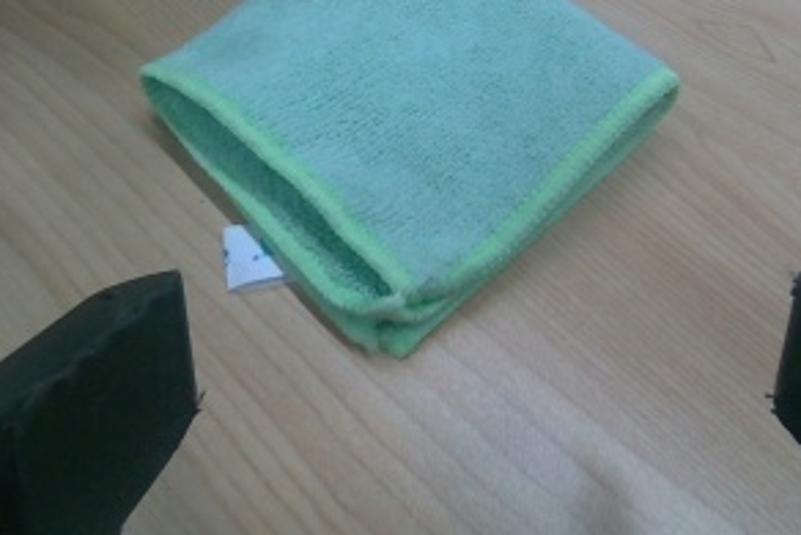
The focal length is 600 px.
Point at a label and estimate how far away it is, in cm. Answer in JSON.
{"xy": [250, 256], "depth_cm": 17.2}
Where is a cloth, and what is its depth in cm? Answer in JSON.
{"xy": [410, 119], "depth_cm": 17.2}
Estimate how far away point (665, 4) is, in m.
0.23
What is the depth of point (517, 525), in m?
0.14
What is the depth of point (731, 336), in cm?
16.0
